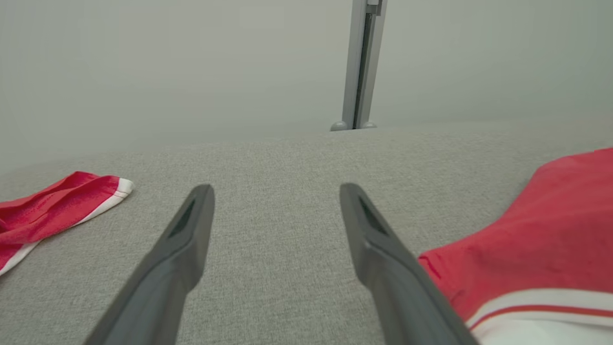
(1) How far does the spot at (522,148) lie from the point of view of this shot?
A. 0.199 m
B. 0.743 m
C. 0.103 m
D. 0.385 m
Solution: D
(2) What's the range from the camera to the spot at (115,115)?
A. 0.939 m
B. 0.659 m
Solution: B
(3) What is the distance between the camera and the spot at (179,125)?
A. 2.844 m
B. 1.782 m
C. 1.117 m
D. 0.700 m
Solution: D
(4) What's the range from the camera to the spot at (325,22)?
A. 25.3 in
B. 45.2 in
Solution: A
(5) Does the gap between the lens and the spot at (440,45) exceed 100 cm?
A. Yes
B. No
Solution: B
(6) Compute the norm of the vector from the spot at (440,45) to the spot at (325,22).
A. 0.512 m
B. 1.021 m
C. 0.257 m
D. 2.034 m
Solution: C
